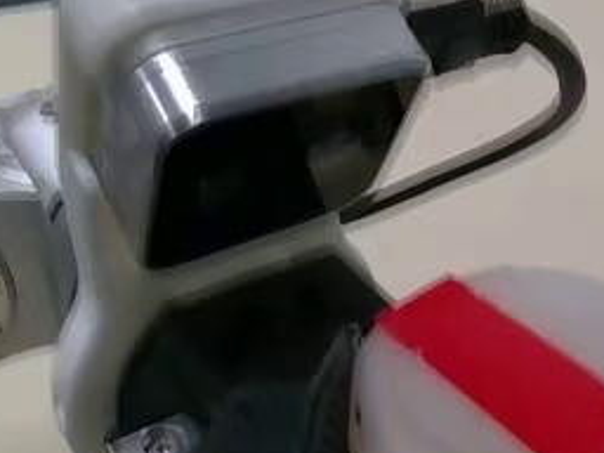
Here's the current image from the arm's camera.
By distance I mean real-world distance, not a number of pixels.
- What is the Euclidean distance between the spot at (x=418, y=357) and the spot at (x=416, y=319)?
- 0.004 m
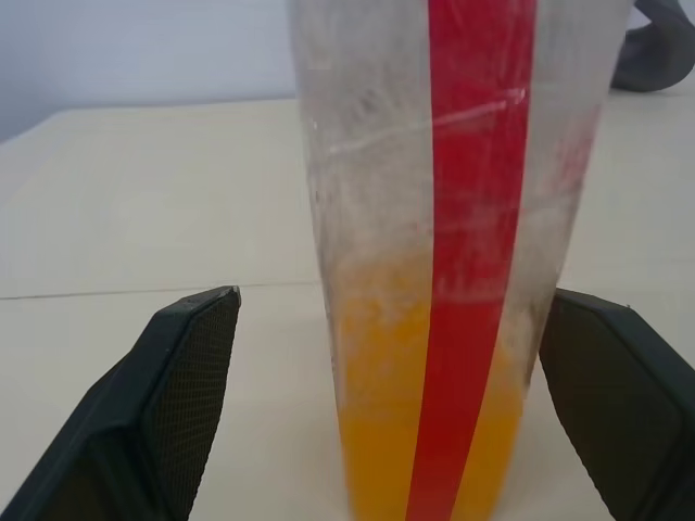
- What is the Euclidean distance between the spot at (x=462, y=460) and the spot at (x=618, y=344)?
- 0.042 m
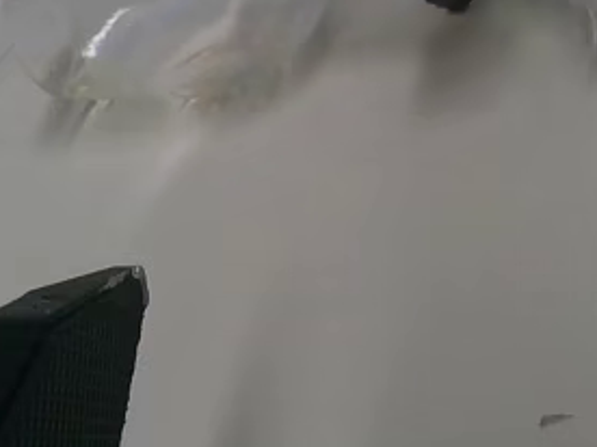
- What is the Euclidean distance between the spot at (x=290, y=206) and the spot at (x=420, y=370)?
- 0.072 m
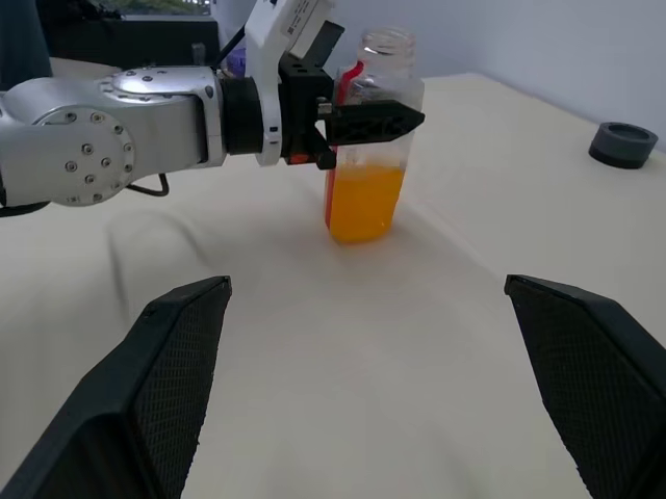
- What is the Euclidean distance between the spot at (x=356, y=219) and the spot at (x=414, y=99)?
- 0.108 m
